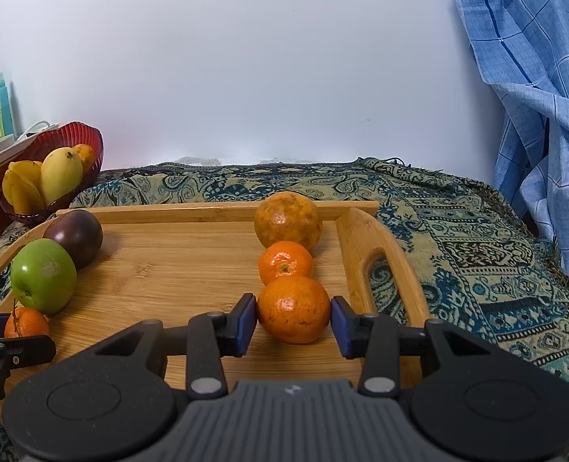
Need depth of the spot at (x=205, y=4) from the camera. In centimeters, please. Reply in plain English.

Along the camera's viewing axis, the spot at (x=205, y=4) is 40.8 centimeters out.

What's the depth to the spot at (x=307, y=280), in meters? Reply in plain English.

In this image, the depth of the spot at (x=307, y=280) is roughly 0.137 meters.

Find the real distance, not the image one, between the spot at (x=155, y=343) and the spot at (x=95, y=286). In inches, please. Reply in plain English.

Going straight from the spot at (x=155, y=343) to the spot at (x=95, y=286) covers 7.1 inches.

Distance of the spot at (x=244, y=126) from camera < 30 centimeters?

No

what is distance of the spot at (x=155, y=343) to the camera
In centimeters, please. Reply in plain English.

Relative to the camera, the spot at (x=155, y=343) sits at a depth of 7.6 centimeters.

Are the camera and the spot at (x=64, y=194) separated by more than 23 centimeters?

Yes

